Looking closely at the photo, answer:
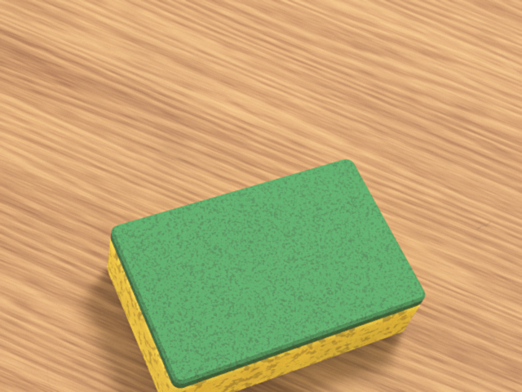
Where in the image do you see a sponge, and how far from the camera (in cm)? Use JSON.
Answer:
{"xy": [262, 280], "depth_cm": 41.5}

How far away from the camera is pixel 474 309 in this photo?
0.458 metres

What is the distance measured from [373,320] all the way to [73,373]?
0.360ft

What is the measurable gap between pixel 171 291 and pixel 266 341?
0.123 ft

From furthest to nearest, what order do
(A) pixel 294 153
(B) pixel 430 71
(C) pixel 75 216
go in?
1. (B) pixel 430 71
2. (A) pixel 294 153
3. (C) pixel 75 216

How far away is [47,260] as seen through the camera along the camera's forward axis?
43.8cm

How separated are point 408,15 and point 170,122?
130 millimetres

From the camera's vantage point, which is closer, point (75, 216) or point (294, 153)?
point (75, 216)

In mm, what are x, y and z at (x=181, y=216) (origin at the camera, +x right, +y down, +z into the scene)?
(-29, 7, 423)

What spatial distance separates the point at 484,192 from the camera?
49.0 cm

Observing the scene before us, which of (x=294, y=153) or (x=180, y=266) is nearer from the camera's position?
(x=180, y=266)

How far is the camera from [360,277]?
42.3cm

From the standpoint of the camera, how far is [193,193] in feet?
1.524

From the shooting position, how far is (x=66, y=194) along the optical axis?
45.4 cm

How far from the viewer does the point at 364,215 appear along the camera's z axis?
0.437 metres

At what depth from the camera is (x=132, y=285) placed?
1.336 ft

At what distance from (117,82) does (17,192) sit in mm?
68

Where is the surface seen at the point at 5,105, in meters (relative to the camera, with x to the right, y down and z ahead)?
(-0.104, -0.037, 0.472)
